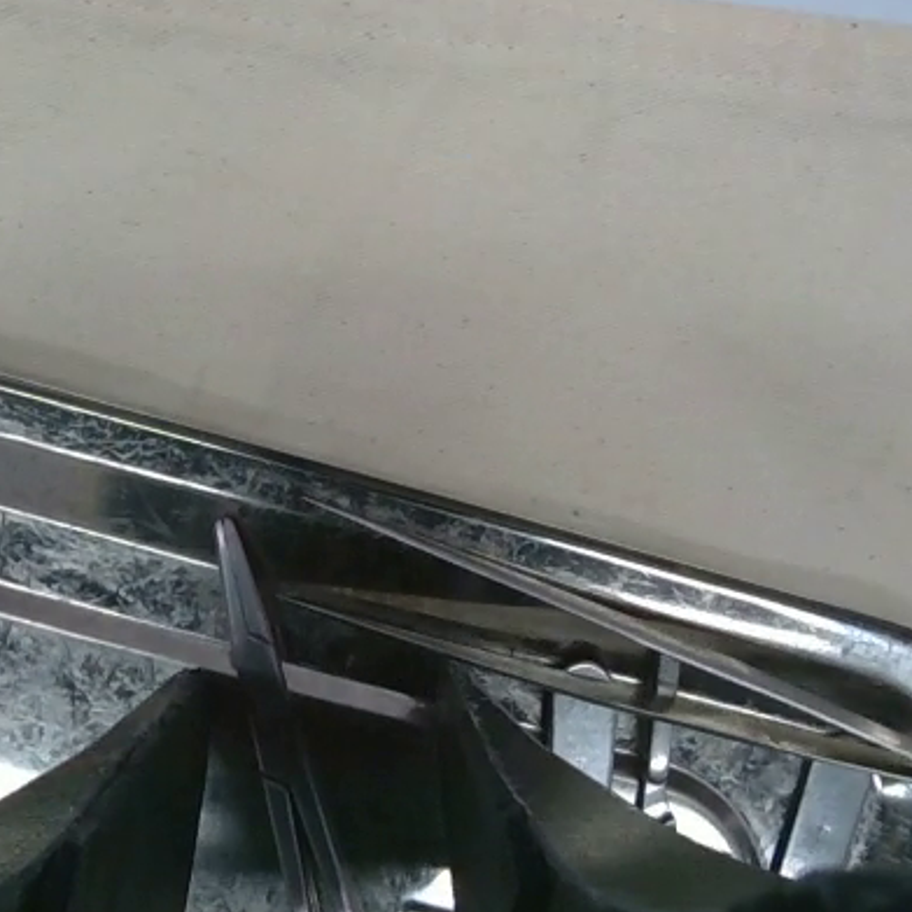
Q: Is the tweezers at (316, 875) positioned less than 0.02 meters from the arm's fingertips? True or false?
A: false
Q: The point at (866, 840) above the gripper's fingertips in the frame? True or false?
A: false
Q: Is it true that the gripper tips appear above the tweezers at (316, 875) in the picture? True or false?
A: true
